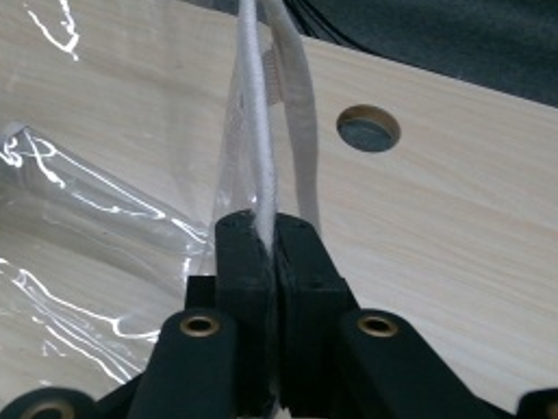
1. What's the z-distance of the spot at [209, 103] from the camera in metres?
Roughly 0.382 metres
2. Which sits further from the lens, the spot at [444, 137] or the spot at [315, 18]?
The spot at [315, 18]
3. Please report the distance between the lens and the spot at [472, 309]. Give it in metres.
Roughly 0.308 metres
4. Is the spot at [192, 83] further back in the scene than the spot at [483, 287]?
Yes
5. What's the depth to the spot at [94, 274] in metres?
Roughly 0.293 metres
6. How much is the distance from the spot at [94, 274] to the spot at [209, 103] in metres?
Roughly 0.169 metres
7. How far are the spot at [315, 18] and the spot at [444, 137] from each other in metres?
Roughly 1.177 metres
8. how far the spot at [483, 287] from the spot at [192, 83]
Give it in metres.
Roughly 0.266 metres
